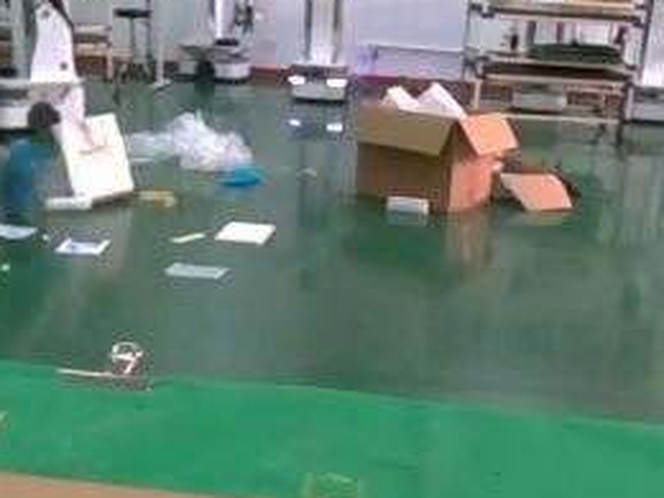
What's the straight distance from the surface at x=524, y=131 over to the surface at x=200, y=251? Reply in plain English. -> ~8.4 feet
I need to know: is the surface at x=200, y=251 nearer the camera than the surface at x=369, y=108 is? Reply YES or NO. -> YES
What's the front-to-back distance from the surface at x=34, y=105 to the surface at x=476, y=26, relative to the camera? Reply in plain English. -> That's about 4.3 feet.
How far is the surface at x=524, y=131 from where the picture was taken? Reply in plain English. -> About 18.1 feet from the camera.
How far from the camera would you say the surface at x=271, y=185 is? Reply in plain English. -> Around 14.4 feet.
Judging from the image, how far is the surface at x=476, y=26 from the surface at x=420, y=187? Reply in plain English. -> 6.0 feet
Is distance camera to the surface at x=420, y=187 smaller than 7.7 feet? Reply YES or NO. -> NO
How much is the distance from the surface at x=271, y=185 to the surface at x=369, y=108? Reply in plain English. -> It comes to 1.7 feet.
